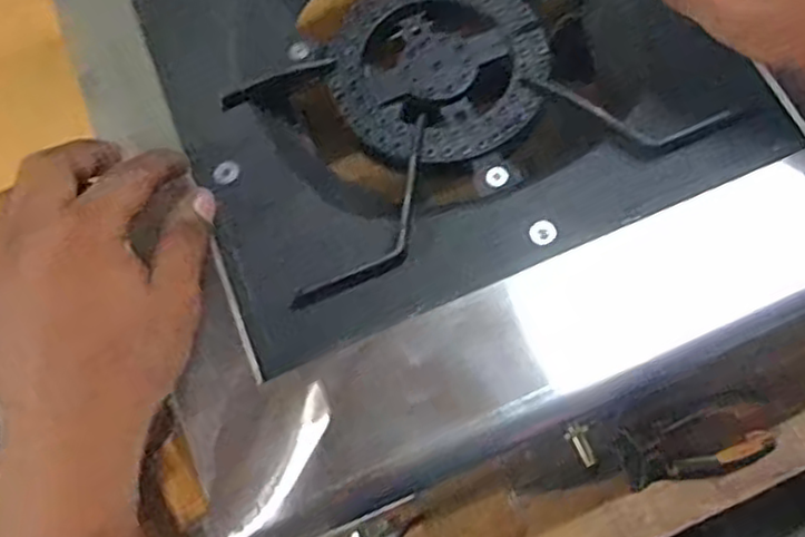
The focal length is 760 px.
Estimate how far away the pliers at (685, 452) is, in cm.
62.3
